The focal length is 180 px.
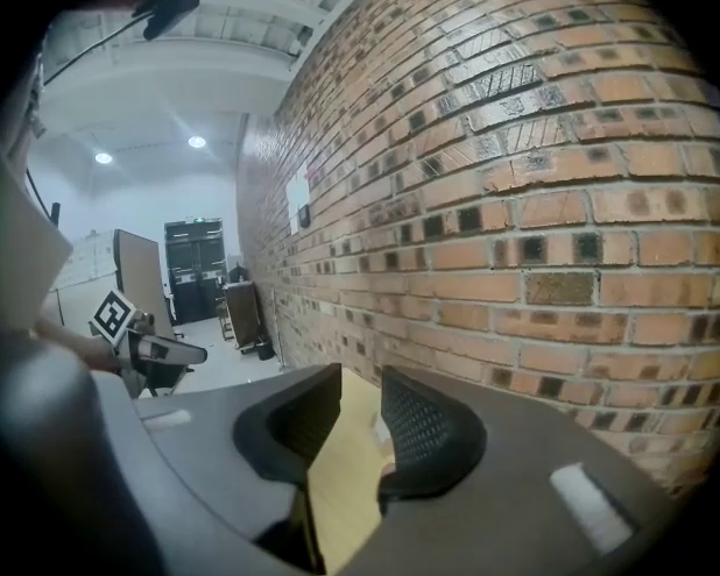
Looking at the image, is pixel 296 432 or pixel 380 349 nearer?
pixel 296 432

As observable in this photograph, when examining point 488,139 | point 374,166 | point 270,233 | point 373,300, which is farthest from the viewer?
point 270,233

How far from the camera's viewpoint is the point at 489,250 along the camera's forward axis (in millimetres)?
257

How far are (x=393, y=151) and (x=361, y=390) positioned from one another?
0.735 metres

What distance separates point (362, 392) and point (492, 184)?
67.6 centimetres

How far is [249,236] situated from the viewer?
95.58 inches

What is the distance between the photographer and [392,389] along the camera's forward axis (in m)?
0.094

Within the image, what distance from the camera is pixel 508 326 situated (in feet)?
0.828

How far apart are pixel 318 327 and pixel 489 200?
85.2 centimetres

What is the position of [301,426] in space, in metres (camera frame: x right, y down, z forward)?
(-0.027, 0.065, 0.069)

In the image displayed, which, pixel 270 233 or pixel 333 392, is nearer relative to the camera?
pixel 333 392

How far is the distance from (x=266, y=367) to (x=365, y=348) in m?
2.144

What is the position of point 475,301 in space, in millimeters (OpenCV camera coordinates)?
(217, 28, 294)

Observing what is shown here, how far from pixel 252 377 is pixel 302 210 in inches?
84.28

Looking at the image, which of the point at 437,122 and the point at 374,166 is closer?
the point at 437,122

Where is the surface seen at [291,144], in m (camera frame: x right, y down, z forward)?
(-0.388, -0.799, 0.778)

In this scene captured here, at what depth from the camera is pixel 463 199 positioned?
270 mm

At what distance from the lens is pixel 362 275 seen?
53.2 centimetres

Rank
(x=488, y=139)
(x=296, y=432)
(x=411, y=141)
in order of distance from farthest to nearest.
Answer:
(x=411, y=141)
(x=488, y=139)
(x=296, y=432)

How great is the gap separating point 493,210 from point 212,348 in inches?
156.32

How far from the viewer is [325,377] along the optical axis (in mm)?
91

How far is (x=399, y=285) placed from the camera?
433 mm

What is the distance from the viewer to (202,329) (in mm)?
3531
